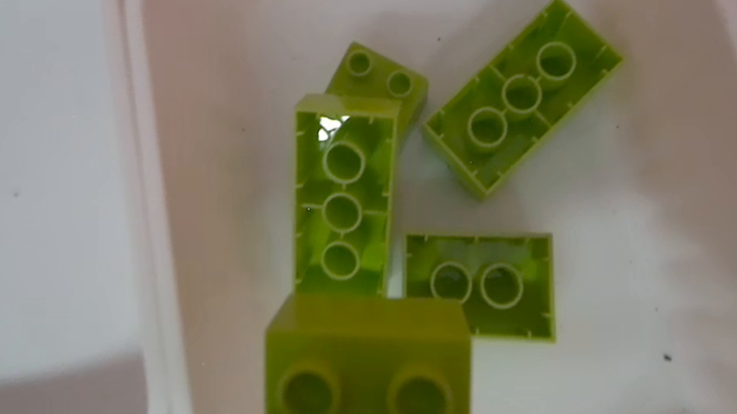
1. Give me a length estimate for the lime green brick at <490, 273>. (in centimeters) Digits only.
4.7
2. Which sits further from the lens, the lime green brick at <490, 273> or the lime green lego at <365, 361>?
lime green brick
3. In the actual world, the lime green brick at <490, 273> is how far from the lime green lego at <365, 361>? (in centimeters) Digits only.
10.4
